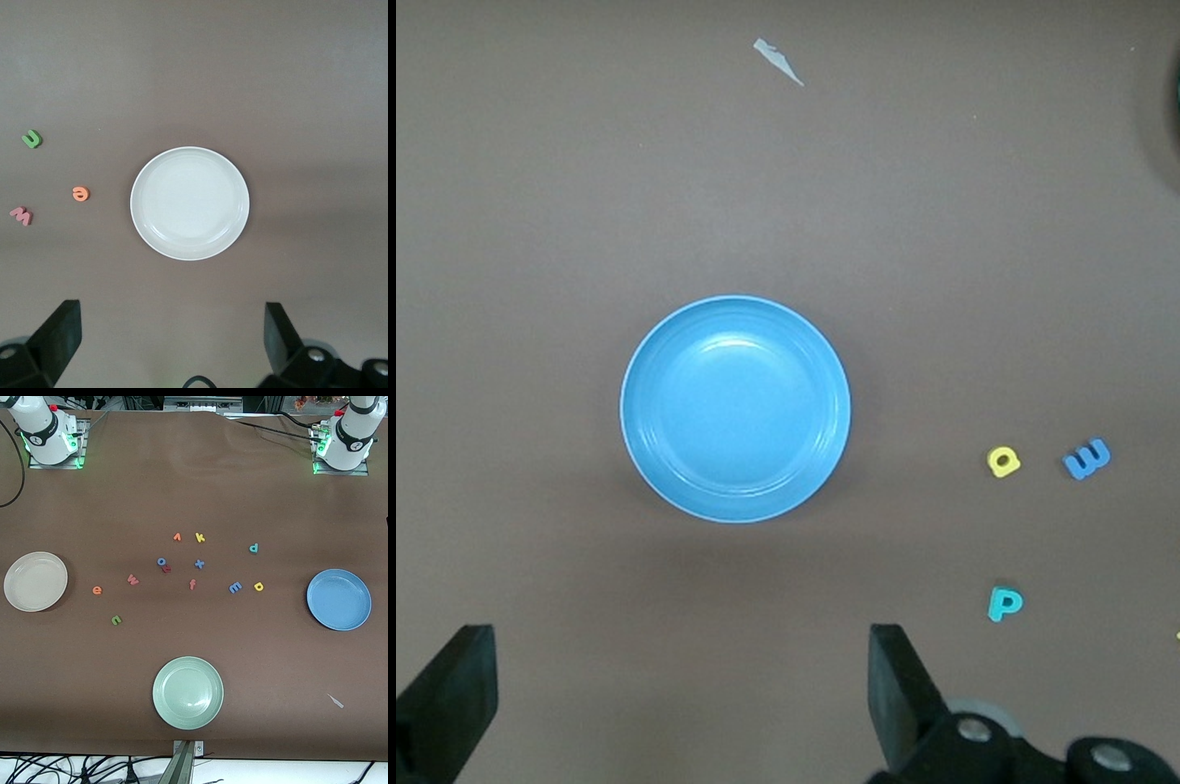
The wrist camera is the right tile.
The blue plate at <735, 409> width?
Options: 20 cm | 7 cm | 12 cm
20 cm
